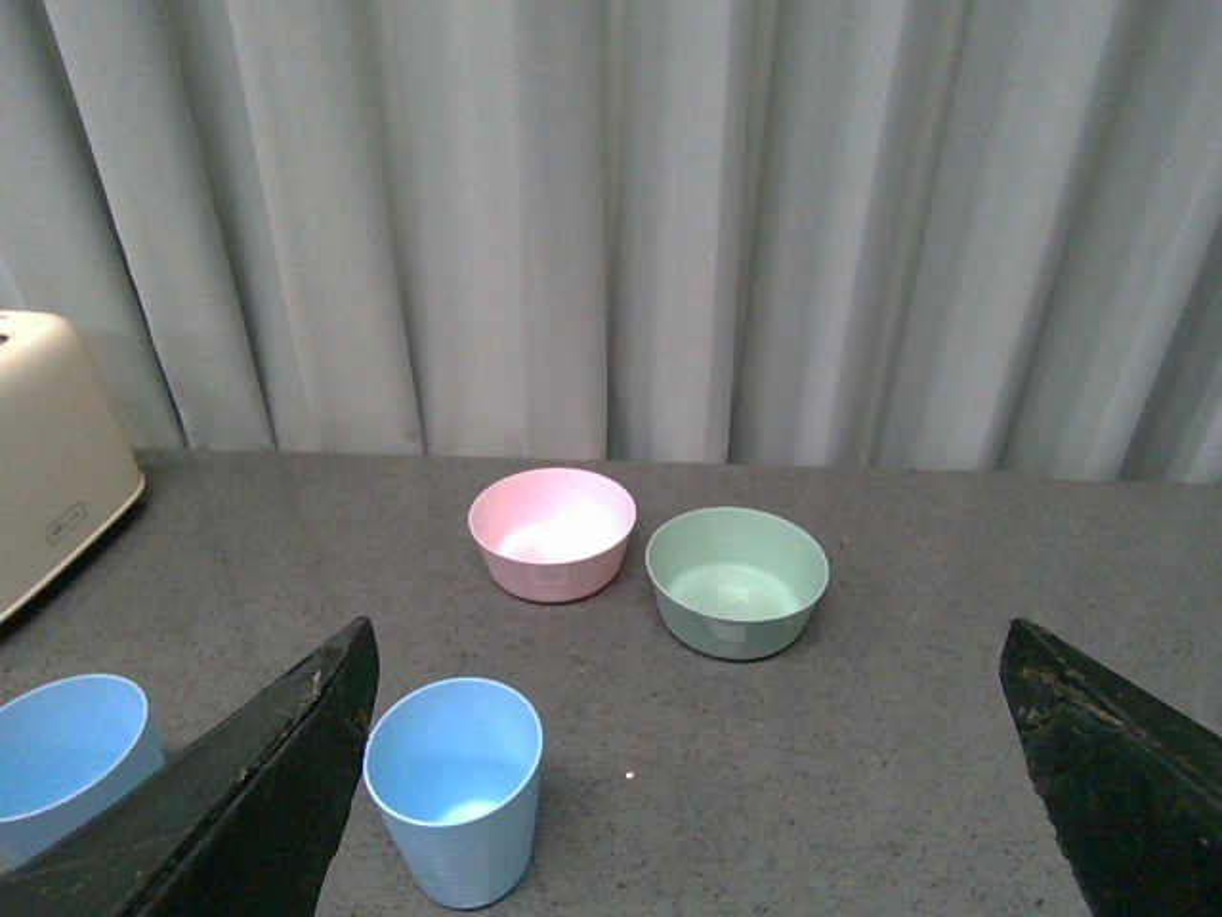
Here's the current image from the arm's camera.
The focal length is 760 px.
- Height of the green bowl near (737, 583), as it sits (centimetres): 4.4
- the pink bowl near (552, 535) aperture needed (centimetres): 11.2
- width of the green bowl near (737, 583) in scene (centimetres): 11.9
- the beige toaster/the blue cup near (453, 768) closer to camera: blue cup
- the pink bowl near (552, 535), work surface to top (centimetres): 4.3
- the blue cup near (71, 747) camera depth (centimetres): 36.5
